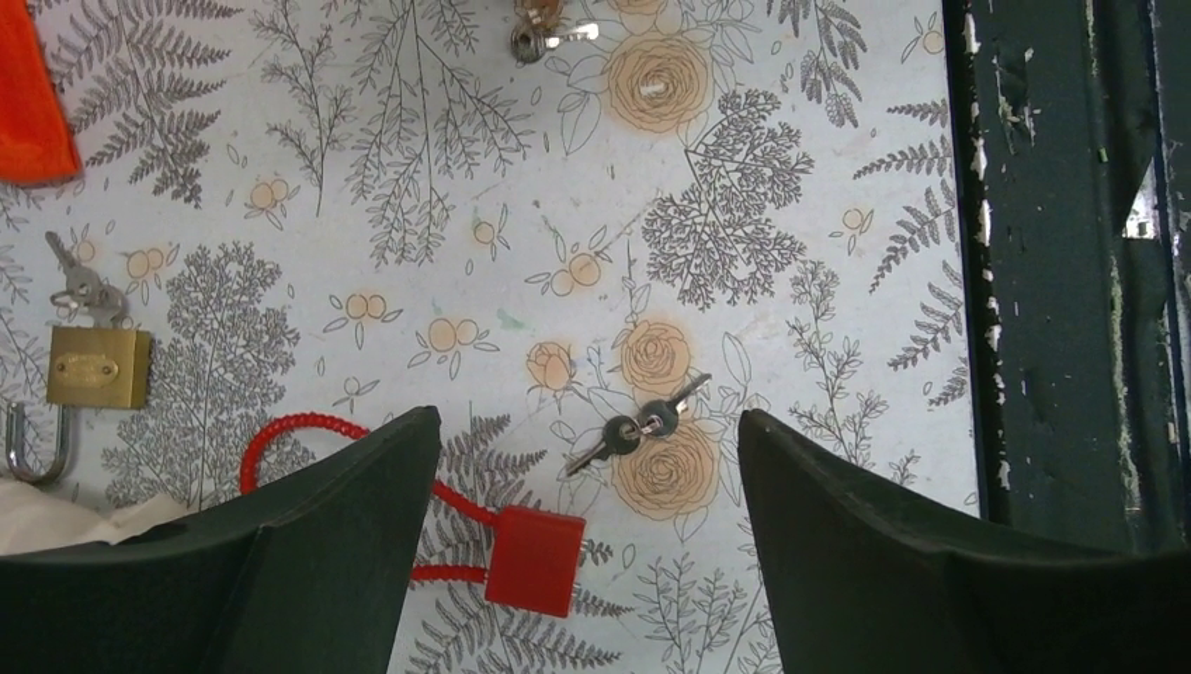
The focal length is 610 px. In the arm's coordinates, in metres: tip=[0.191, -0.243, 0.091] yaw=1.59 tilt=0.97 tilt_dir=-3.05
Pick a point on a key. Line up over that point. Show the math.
Key: pixel (618, 443)
Going straight down, the gripper lands at: (613, 413)
Gap right in the picture ≈ 0.002 m
Gap up in the picture ≈ -0.011 m
Picture right, in the arm's axes = (cos(yaw), sin(yaw)) = (cos(1.59), sin(1.59)) = (-0.019, 1.000)
Picture up, in the arm's axes = (-sin(yaw), cos(yaw)) = (-1.000, -0.019)
Move = gap right * picture right + gap up * picture up = 0.002 * (-0.019, 1.000) + (-0.011) * (-1.000, -0.019) = (0.011, 0.002) m
Target = tip + move = (0.191, -0.243) + (0.011, 0.002) = (0.202, -0.241) m
Length of the move = sqrt(0.011^2 + 0.002^2) = 0.011 m
Already lined up (within 0.02 m)? 0.011 < 0.02, so yes
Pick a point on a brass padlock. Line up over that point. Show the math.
Brass padlock: pixel (97, 354)
Going straight down, the gripper lands at: (613, 413)
Gap right in the picture ≈ -0.202 m
Gap up in the picture ≈ 0.022 m
Picture right, in the arm's axes = (cos(yaw), sin(yaw)) = (cos(1.59), sin(1.59)) = (-0.019, 1.000)
Picture up, in the arm's axes = (-sin(yaw), cos(yaw)) = (-1.000, -0.019)
Move = gap right * picture right + gap up * picture up = -0.202 * (-0.019, 1.000) + 0.022 * (-1.000, -0.019) = (-0.018, -0.202) m
Target = tip + move = (0.191, -0.243) + (-0.018, -0.202) = (0.173, -0.445) m
Length of the move = sqrt((-0.018)^2 + (-0.202)^2) = 0.203 m
Already lined up (within 0.02 m)? 0.203 >= 0.02, so no
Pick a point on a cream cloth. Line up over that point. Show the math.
Cream cloth: pixel (47, 523)
Going straight down, the gripper lands at: (613, 413)
Gap right in the picture ≈ -0.188 m
Gap up in the picture ≈ -0.037 m
Picture right, in the arm's axes = (cos(yaw), sin(yaw)) = (cos(1.59), sin(1.59)) = (-0.019, 1.000)
Picture up, in the arm's axes = (-sin(yaw), cos(yaw)) = (-1.000, -0.019)
Move = gap right * picture right + gap up * picture up = -0.188 * (-0.019, 1.000) + (-0.037) * (-1.000, -0.019) = (0.041, -0.187) m
Target = tip + move = (0.191, -0.243) + (0.041, -0.187) = (0.232, -0.430) m
Length of the move = sqrt(0.041^2 + (-0.187)^2) = 0.191 m
Already lined up (within 0.02 m)? 0.191 >= 0.02, so no
